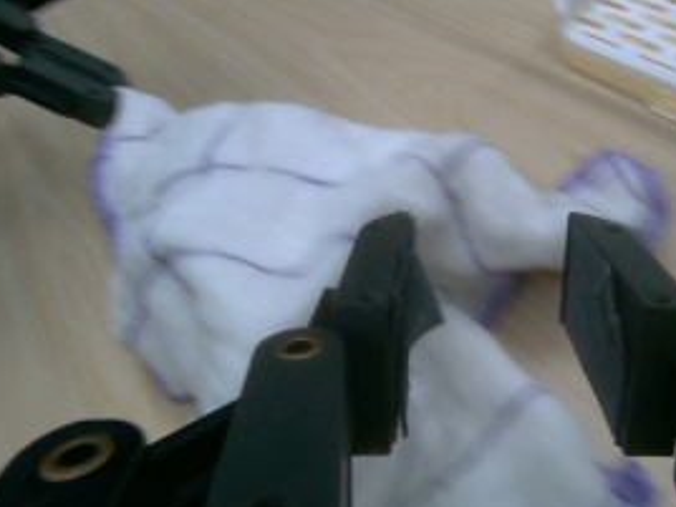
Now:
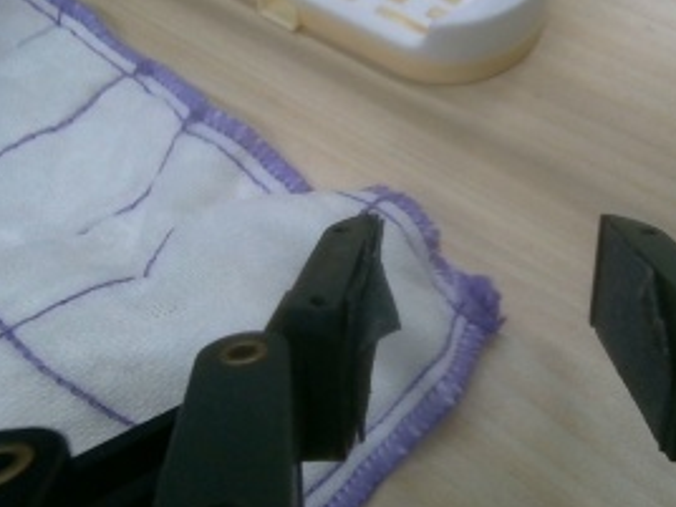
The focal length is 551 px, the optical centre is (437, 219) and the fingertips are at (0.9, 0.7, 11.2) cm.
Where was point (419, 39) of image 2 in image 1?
out of view
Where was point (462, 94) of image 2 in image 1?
out of view
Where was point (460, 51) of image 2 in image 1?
out of view
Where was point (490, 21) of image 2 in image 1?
out of view
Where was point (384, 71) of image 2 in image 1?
out of view
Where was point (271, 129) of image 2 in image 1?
[673, 201]
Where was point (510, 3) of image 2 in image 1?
out of view
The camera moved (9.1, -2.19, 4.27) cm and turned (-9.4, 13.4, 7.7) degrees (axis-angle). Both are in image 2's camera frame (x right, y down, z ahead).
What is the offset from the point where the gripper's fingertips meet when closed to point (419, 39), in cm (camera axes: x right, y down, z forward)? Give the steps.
Match in image 1: out of view, so can't triangulate
Estimated depth ≈ 17.1 cm
Right of the camera = (x − centre x) × depth / focal length = (419 − 437) × 17.1 / 551 = -0.6 cm
Down from the camera = (y − centre y) × depth / focal length = (39 − 219) × 17.1 / 551 = -5.6 cm
Offset = (right, down, depth) − fingertips = (-0.6, -5.6, 17.1) − (0.9, 0.7, 11.2) = (-1.5, -6.3, 5.9) cm
Would closing now pinch that exact spot? no
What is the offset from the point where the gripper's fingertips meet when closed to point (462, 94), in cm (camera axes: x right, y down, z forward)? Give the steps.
Match in image 1: out of view, so can't triangulate
Estimated depth ≈ 18.0 cm
Right of the camera = (x − centre x) × depth / focal length = (462 − 437) × 18.0 / 551 = 0.8 cm
Down from the camera = (y − centre y) × depth / focal length = (94 − 219) × 18.0 / 551 = -4.1 cm
Offset = (right, down, depth) − fingertips = (0.8, -4.1, 18.0) − (0.9, 0.7, 11.2) = (-0.1, -4.8, 6.8) cm
Would closing now pinch that exact spot? no
